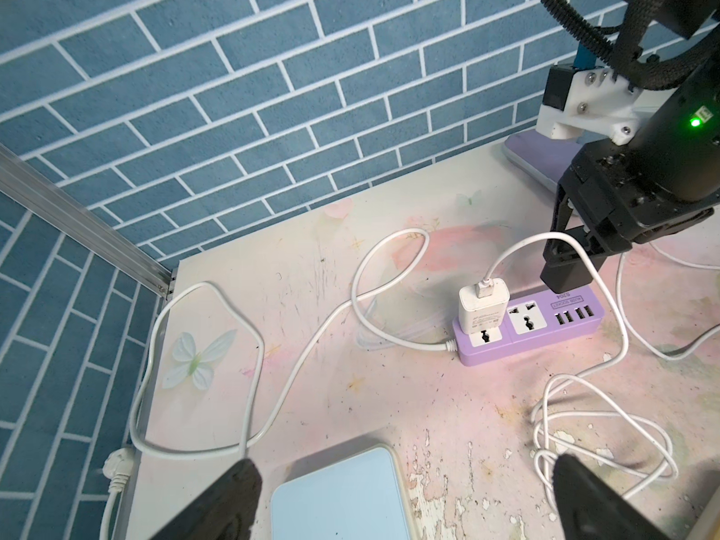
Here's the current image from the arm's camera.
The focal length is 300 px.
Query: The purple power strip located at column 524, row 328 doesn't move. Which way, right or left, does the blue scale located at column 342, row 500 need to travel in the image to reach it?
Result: right
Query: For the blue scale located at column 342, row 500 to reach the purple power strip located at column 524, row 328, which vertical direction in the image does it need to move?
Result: up
